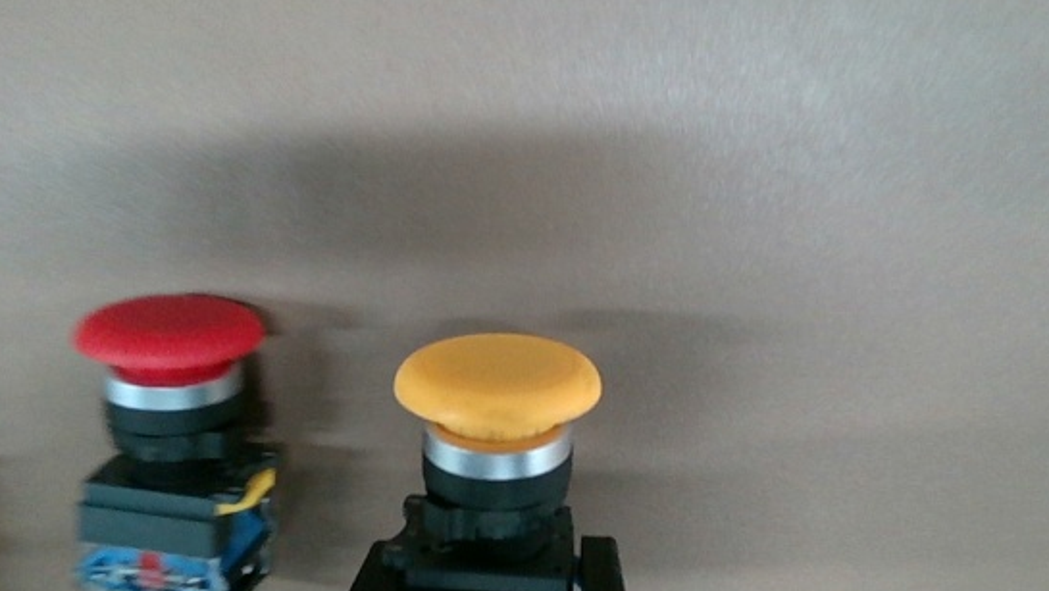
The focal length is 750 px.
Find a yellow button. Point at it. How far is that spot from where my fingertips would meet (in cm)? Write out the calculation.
Where the fingertips would meet: at (492, 578), depth ≈ 16.4 cm
Yellow button: at (487, 385), depth ≈ 13.9 cm
Ahead = object depth − fingertip depth = 13.9 − 16.4 = -2.5 cm
Right of the fingertips ≈ 0.1 cm
Down from the fingertips ≈ -4.5 cm
Distance = √(ahead² + right² + down²) = √((-2.5)² + 0.1² + (-4.5)²) = 5.1 cm
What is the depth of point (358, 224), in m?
0.18
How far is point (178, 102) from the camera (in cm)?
17.9
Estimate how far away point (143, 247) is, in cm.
18.7
